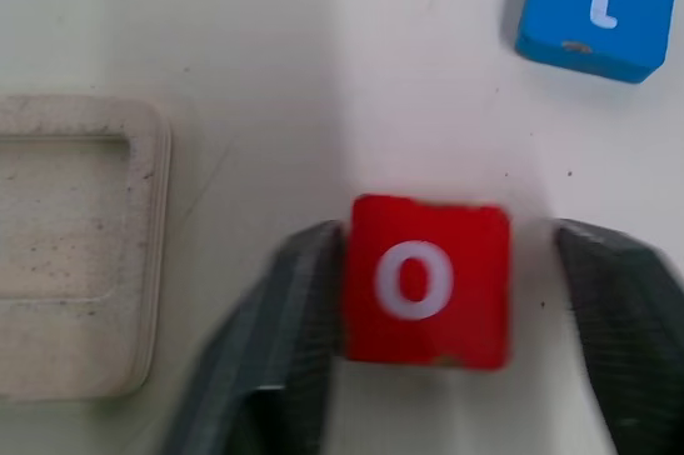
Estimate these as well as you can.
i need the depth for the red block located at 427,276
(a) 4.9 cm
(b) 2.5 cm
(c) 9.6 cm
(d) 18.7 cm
(c) 9.6 cm
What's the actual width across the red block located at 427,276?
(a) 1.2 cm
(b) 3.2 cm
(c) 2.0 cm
(b) 3.2 cm
